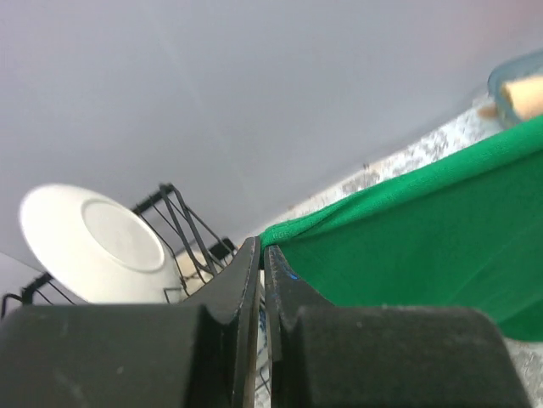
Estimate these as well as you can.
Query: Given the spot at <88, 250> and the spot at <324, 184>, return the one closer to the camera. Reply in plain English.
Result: The spot at <88, 250> is the nearer one.
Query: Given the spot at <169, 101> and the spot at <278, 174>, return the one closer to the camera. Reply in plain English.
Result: The spot at <169, 101> is the nearer one.
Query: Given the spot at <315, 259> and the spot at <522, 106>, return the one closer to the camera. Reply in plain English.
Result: The spot at <315, 259> is the nearer one.
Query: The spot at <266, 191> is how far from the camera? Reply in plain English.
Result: It's about 25.8 inches away.
